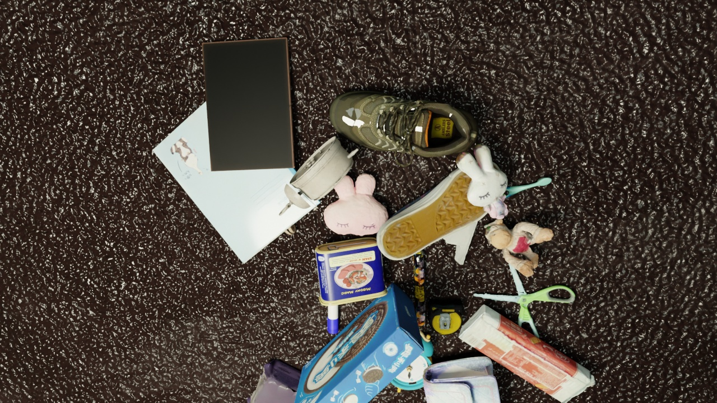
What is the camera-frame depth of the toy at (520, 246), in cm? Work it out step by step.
Edges: (484, 227), (538, 255)
Actual size across the view ≈ 9.8 cm
Size in the image = √((538 − 484)² + (255 − 227)²) = 61 px
Focal length ≈ 510 px
Distance from the camera = focal length × actual size / size in the image = 510 × 9.8 / 61 = 81.9 cm
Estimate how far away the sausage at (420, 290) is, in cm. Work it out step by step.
Edges: (418, 252), (420, 330)
Actual size across the view ≈ 13.7 cm
Size in the image = √((420 − 418)² + (330 − 252)²) = 78 px
Distance from the camera = focal length × actual size / size in the image = 510 × 13.7 / 78 = 89.6 cm
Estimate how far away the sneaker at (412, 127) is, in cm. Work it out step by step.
Edges: (329, 112), (477, 137)
Actual size across the view ≈ 22.6 cm
Size in the image = √((477 − 329)² + (137 − 112)²) = 150 px
Distance from the camera = focal length × actual size / size in the image = 510 × 22.6 / 150 = 76.8 cm
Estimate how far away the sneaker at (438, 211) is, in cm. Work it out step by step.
Edges: (379, 249), (471, 181)
Actual size across the view ≈ 18.5 cm
Size in the image = √((471 − 379)² + (249 − 181)²) = 114 px
Distance from the camera = focal length × actual size / size in the image = 510 × 18.5 / 114 = 82.8 cm
